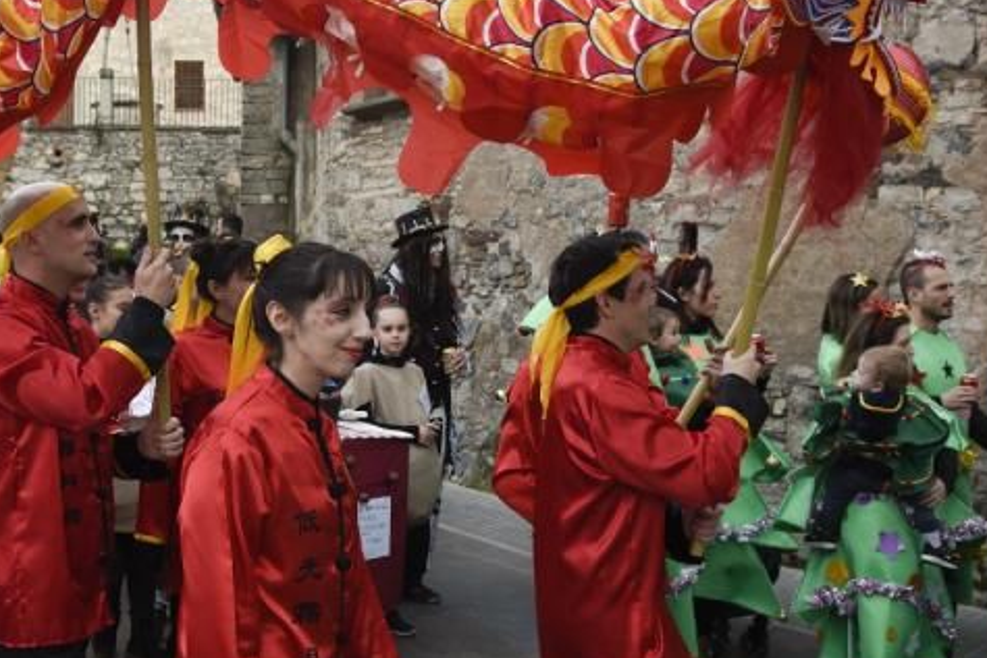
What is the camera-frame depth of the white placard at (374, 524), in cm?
625.8
